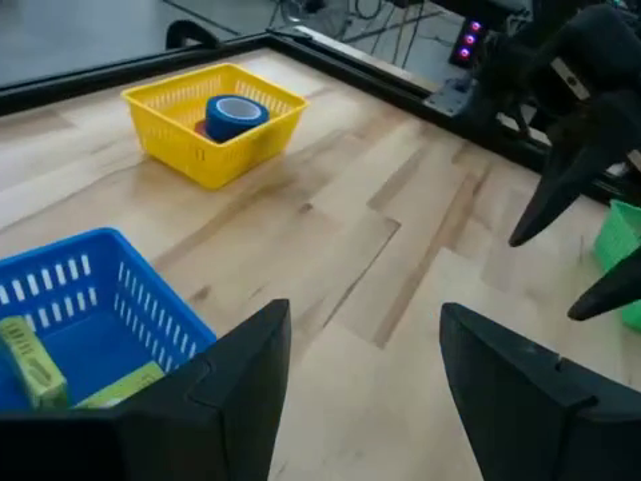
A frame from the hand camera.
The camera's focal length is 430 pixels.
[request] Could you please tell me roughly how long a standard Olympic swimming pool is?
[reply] A standard Olympic swimming pool is 50 metres long.
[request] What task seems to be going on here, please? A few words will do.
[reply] Sorting items into baskets
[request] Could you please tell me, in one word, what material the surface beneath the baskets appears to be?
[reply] Wood
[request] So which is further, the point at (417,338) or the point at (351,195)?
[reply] The point at (351,195) is more distant.
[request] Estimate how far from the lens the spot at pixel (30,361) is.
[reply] Its depth is about 22.3 centimetres.
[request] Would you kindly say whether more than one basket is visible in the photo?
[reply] Yes, more than one.
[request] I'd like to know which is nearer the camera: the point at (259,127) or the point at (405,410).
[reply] The point at (405,410) is the nearer one.
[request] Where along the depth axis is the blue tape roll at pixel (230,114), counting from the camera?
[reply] The camera is 43.3 centimetres from the blue tape roll at pixel (230,114).
